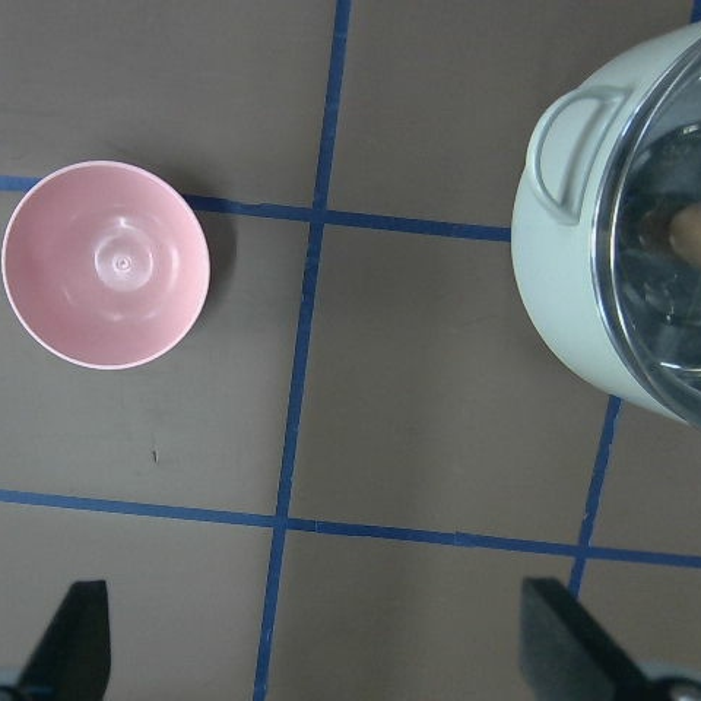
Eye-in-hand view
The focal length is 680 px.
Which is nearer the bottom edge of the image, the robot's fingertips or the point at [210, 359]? The robot's fingertips are nearer the bottom of the image than the point at [210, 359].
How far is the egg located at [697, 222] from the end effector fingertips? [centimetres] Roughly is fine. 40 centimetres, roughly.
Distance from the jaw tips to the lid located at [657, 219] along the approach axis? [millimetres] Still 286 millimetres.
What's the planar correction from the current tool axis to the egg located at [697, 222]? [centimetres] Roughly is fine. Shift 26 centimetres right and 11 centimetres up.
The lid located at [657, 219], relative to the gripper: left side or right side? Pretty sure it's right.
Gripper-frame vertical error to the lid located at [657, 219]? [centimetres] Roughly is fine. The gripper should go 11 centimetres up.
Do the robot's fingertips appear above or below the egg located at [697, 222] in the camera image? The robot's fingertips appear below the egg located at [697, 222] in the camera image.
